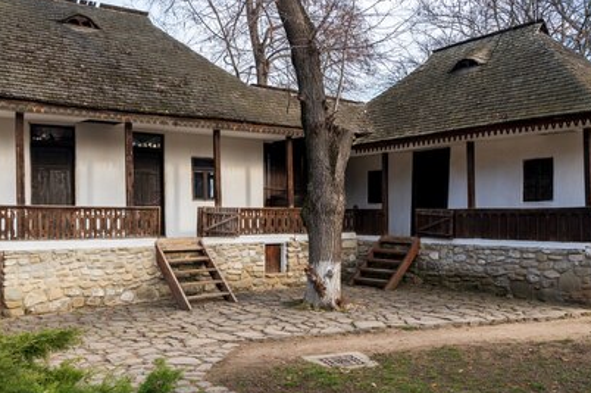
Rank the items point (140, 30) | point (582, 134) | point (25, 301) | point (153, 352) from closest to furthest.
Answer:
point (153, 352) < point (25, 301) < point (582, 134) < point (140, 30)

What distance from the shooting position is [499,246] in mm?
13963

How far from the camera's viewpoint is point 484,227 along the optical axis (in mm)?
14304

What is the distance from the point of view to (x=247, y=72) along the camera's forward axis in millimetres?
25083

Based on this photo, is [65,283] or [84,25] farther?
[84,25]

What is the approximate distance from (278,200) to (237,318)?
709cm

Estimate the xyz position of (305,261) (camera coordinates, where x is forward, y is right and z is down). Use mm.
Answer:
(15563, 236, 1650)

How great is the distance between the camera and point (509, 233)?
13817mm

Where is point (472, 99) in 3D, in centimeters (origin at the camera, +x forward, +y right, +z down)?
(1562, 441, -241)

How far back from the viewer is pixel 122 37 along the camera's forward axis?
1589 centimetres

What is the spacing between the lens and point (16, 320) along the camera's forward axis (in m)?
10.7

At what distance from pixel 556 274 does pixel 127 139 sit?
31.1 feet

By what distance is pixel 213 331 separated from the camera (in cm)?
930

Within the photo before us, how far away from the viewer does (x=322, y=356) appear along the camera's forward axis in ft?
24.7

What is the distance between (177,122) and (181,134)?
2.00 m

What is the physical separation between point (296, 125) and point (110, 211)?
5182 millimetres

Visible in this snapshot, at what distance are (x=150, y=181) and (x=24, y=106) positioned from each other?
4171 mm

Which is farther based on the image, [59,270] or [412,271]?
[412,271]

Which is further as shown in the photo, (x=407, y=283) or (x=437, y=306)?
(x=407, y=283)

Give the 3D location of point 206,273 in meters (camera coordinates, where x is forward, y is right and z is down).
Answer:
(12.97, -1.90, 1.64)

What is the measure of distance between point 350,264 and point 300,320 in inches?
265

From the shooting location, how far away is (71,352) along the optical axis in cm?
773

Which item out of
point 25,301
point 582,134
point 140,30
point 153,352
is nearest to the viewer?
point 153,352
